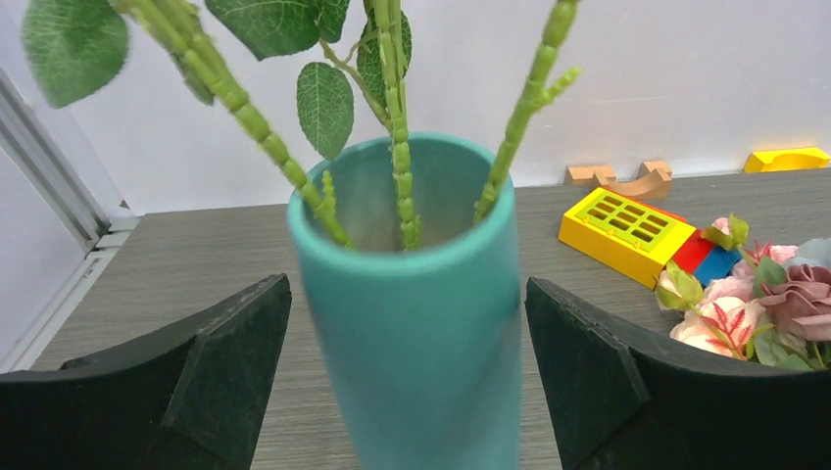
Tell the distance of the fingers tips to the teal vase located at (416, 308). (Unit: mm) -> 37 mm from the fingertips.
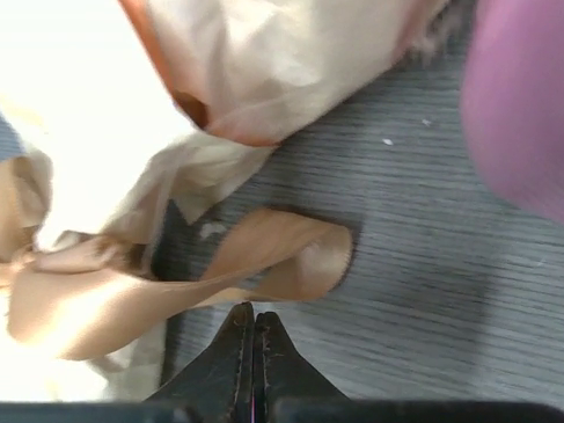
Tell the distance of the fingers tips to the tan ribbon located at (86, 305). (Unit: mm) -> 58 mm from the fingertips.
